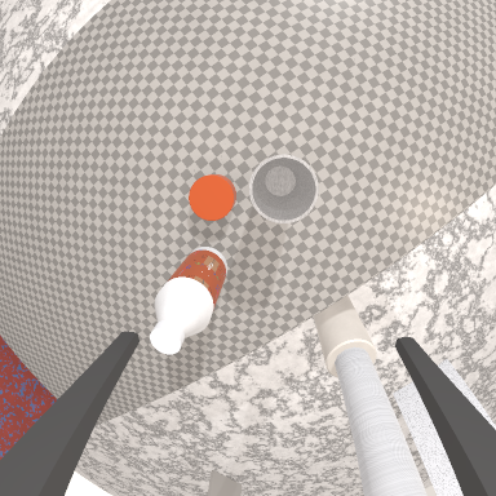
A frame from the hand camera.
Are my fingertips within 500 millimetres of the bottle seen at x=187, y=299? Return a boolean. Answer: True
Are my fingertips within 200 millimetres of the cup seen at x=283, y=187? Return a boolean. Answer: False
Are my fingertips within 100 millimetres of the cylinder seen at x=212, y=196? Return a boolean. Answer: False
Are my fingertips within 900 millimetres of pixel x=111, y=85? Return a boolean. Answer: True
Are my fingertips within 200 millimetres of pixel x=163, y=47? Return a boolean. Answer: False
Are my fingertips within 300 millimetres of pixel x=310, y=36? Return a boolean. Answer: False
